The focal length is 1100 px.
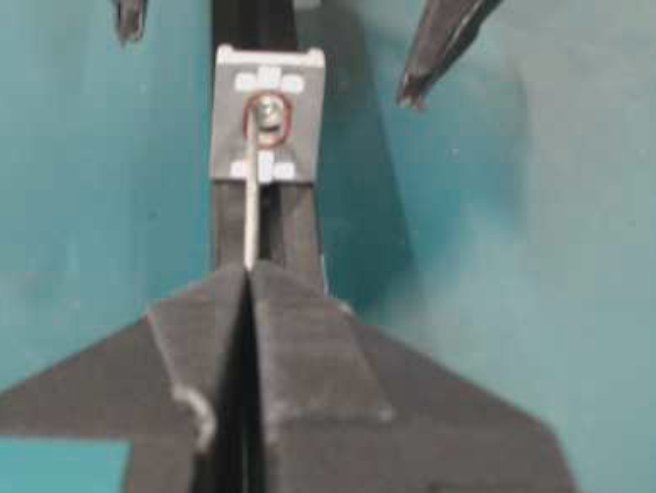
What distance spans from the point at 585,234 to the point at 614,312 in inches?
0.89

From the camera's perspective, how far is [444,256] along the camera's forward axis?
0.240 m

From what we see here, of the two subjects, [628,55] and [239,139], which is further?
[628,55]

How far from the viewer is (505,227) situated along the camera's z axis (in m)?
0.247

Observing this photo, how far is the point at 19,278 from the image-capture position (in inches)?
8.74

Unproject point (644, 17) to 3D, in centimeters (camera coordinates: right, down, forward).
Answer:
(8.8, -6.3, 31.2)

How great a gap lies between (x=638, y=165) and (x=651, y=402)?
2.78 inches

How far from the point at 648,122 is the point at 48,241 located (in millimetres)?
149

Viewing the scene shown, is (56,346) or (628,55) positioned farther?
(628,55)

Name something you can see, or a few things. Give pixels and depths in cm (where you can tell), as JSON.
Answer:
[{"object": "metal fitting", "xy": [270, 138], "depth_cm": 18.7}, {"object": "wire", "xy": [251, 229]}]

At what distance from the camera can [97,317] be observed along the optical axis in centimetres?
21.7

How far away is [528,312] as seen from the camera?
0.231m

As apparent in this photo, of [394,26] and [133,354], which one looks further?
[394,26]

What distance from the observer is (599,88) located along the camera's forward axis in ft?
0.939

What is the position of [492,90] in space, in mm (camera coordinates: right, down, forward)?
(41, -39, 281)

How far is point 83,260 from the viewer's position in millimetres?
227

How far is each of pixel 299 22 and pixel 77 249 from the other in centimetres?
10.0

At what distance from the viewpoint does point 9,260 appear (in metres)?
0.225
